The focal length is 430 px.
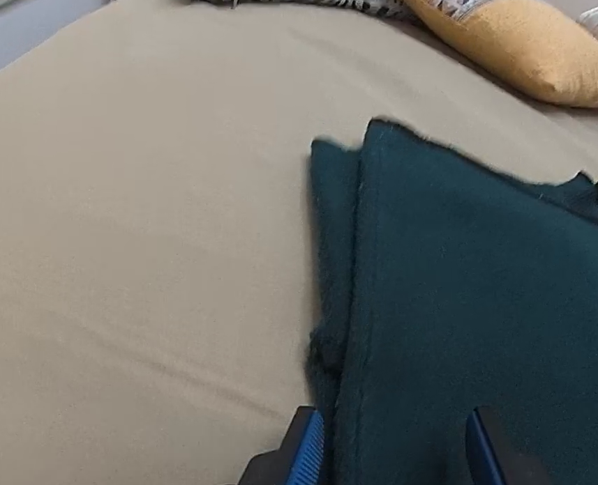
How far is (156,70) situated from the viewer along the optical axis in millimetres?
298

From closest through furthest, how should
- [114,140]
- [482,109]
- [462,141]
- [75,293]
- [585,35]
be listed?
[75,293]
[114,140]
[462,141]
[482,109]
[585,35]

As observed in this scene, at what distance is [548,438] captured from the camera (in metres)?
0.120

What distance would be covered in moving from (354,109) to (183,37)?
0.192 meters

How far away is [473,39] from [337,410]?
485 millimetres

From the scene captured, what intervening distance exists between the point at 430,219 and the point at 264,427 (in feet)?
0.393

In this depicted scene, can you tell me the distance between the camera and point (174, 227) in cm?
17.7

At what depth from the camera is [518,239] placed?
194mm

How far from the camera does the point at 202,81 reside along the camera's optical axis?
28.9 cm

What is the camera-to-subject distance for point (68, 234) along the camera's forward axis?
0.166m

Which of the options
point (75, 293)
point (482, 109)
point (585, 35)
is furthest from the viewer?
point (585, 35)

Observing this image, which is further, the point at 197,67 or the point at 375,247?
the point at 197,67

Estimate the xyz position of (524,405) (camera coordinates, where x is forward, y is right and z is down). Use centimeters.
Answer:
(12.9, 7.9, 5.7)

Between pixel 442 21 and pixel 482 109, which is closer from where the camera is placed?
pixel 482 109

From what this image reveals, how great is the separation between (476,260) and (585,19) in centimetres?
74.3

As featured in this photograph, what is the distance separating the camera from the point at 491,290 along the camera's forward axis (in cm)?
16.6

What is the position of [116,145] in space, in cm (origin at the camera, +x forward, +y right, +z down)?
(21.7, -10.1, -5.5)

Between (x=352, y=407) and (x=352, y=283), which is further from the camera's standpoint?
(x=352, y=283)

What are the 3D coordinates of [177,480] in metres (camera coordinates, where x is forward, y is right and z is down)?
(0.104, -0.037, 0.064)

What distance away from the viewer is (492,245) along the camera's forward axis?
0.613ft

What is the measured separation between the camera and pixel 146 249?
167mm

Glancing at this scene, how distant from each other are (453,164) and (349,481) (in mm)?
186

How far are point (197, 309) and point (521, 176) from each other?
0.243 m
